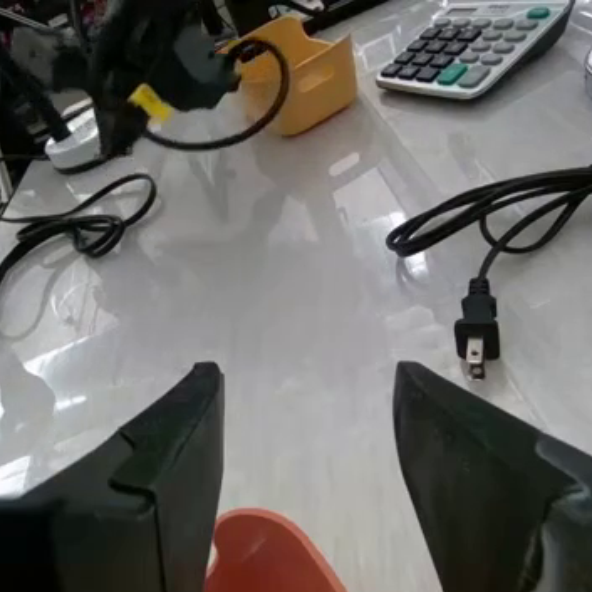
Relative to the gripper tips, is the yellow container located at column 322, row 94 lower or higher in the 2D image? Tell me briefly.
The yellow container located at column 322, row 94 is higher in the 2D image.
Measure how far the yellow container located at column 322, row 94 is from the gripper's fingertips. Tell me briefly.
The gap is 0.423 m.
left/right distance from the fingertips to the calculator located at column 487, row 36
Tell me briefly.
About 0.169 m right, I think.
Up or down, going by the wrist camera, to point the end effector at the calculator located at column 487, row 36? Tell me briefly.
Should be up.
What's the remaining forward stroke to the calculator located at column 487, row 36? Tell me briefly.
Estimated 0.403 m.
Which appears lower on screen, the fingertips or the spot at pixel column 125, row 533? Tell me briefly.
In the camera image, the spot at pixel column 125, row 533 appears lower than the fingertips.
